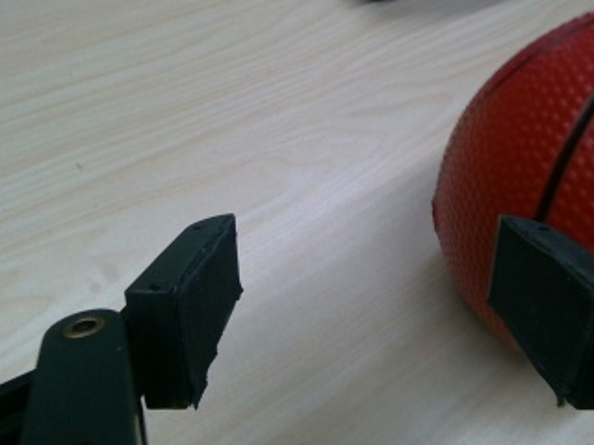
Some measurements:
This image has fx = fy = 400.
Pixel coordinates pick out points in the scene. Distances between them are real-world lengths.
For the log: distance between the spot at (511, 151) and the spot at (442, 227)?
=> 0.040 m.
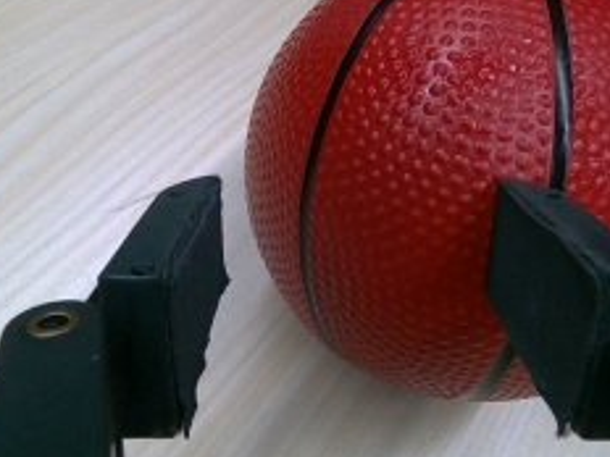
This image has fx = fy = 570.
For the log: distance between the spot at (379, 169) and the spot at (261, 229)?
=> 0.051 m.
